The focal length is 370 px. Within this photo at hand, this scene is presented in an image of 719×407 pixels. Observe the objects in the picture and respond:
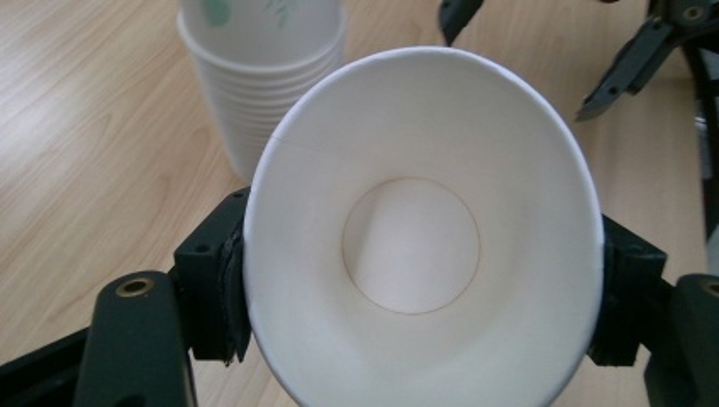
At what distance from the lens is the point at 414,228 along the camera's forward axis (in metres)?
0.107

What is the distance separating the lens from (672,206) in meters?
0.260

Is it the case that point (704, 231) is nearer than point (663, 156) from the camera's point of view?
Yes

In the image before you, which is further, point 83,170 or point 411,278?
point 83,170

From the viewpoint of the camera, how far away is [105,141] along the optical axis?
9.42 inches

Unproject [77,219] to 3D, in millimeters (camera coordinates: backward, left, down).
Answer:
(-213, 164, 10)

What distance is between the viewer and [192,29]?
0.472 feet

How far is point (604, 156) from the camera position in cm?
27.5

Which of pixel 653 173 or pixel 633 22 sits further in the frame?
pixel 633 22

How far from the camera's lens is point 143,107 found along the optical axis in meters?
0.255

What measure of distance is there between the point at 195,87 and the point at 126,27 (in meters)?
0.088

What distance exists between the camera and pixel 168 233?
21.5 cm

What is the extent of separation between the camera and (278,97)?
16.0cm

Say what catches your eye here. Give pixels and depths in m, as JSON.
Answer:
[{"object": "held cup", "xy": [255, 77], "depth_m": 0.150}]

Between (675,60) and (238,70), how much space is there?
15.74 inches

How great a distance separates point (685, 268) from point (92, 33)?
459 millimetres

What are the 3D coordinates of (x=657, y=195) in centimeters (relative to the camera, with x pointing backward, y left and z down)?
(-26.3, -21.7, -0.5)

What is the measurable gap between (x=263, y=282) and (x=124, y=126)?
230mm
